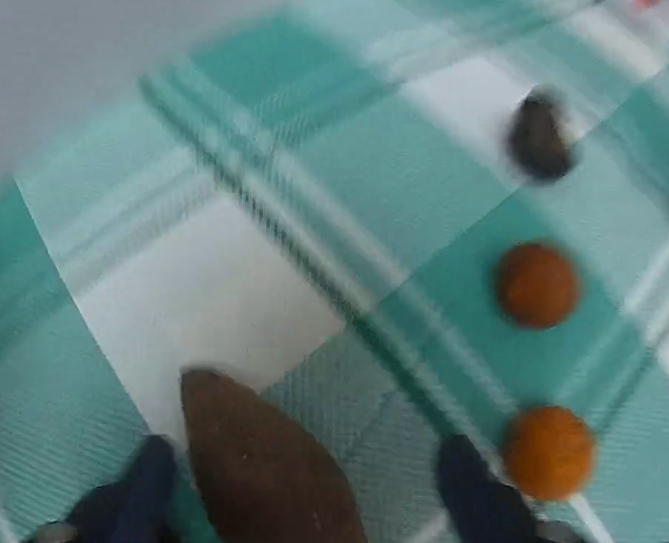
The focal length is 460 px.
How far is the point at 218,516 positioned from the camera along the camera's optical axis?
0.120 meters

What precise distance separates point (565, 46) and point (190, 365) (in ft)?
0.975

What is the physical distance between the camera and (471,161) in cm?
19.7

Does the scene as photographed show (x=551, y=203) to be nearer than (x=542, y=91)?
Yes

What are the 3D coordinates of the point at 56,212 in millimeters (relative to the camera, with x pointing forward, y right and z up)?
(176, -124, 30)

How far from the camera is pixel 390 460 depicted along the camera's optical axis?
14.2cm

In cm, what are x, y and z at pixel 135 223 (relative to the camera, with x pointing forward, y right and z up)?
(17.5, -8.2, 2.1)

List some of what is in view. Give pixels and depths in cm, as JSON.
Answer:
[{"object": "brown sweet potato", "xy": [274, 494], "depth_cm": 11.5}]

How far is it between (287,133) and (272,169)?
0.071ft

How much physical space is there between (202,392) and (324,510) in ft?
0.177

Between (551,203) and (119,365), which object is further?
(551,203)

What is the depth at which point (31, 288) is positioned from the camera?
161 millimetres

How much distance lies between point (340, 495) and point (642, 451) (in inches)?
5.09

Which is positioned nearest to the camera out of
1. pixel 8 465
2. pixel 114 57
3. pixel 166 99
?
pixel 8 465

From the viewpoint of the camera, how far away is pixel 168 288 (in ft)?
0.536

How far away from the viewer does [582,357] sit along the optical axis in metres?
0.161

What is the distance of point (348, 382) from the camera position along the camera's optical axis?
0.500ft

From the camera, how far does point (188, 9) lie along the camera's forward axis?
0.193m
